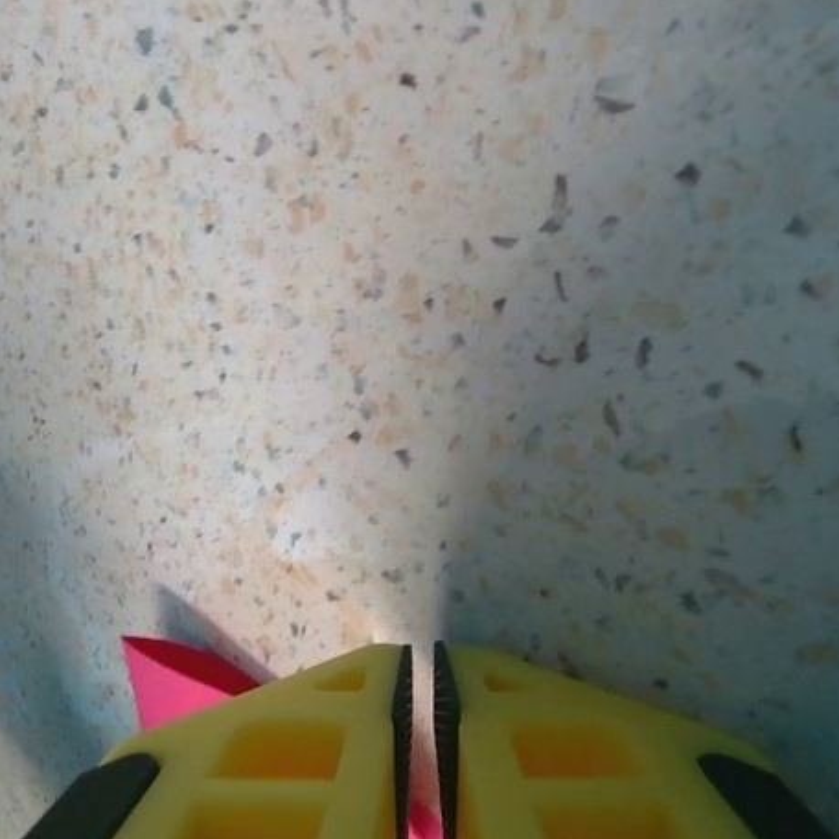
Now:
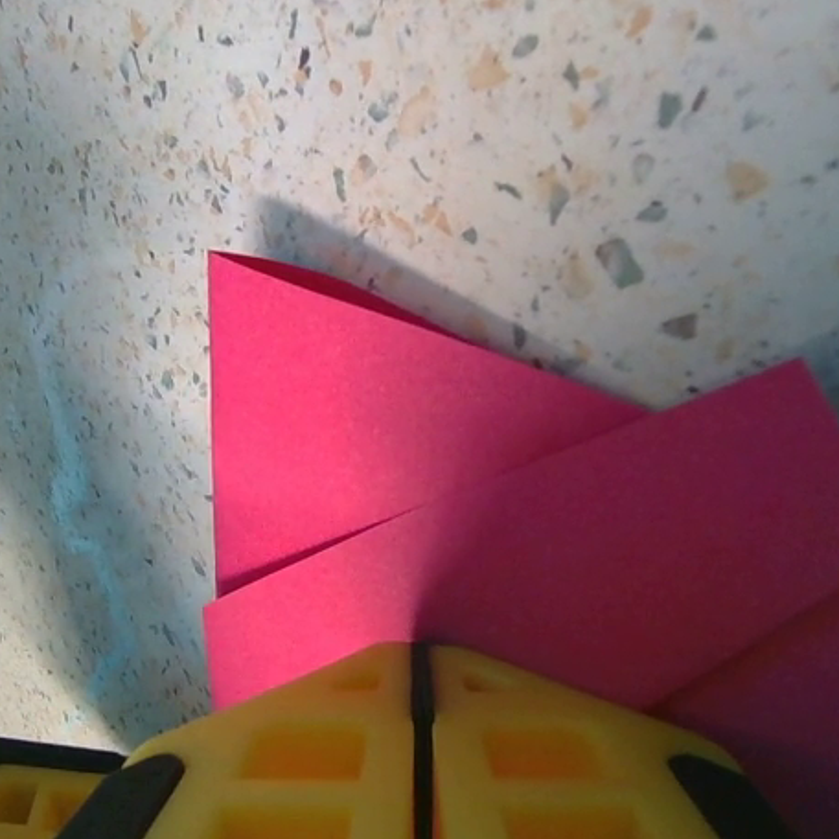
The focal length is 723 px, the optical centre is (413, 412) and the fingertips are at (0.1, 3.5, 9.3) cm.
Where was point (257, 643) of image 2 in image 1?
out of view
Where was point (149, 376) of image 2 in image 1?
[99, 684]
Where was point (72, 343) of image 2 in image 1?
[49, 651]
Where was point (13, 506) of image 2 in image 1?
[21, 751]
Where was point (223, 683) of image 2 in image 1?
out of view
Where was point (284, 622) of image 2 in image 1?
out of view
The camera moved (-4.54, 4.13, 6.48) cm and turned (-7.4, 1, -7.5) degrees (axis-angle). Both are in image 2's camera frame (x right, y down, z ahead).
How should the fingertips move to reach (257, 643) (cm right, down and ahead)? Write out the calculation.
Same point in image 1: out of view, so can't triangulate
Depth ≈ 11.0 cm
Right of the camera = (x − centre x) × depth / focal length = (257 − 413) × 11.0 / 723 = -2.4 cm
Down from the camera = (y − centre y) × depth / focal length = (643 − 412) × 11.0 / 723 = 3.5 cm
Offset = (right, down, depth) − fingertips = (-2.4, 3.5, 11.0) − (0.1, 3.5, 9.3) = (-2.5, 0.0, 1.7) cm
Would the fingertips close on that exact spot? maybe
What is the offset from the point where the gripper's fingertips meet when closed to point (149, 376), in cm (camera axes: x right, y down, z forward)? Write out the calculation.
Same point in image 1: (99, 684)
Lens distortion: small
Corrected for the turn = (99, 684) rotated by (7.4, -1, 7.5) degrees = (69, 542)
Shift in y = 542 − 376 = 166 px
Pixels from centre = 542 − 412 = 130 px
Depth = (focal length × move down − pixels from centre × move ahead) / shift = (723 × 4.13 − 130 × 6.48) / 166 = (2985.99 − 842.4) / 166 = 2143.59 / 166 = 12.9 cm
Right of the camera = (x − centre x) × depth / focal length = (149 − 413) × 12.9 / 723 = -4.7 cm
Down from the camera = (y − centre y) × depth / focal length = (376 − 412) × 12.9 / 723 = -0.6 cm
Offset = (right, down, depth) − fingertips = (-4.7, -0.6, 12.9) − (0.1, 3.5, 9.3) = (-4.8, -4.1, 3.6) cm
Would the fingertips close on that exact spot? no
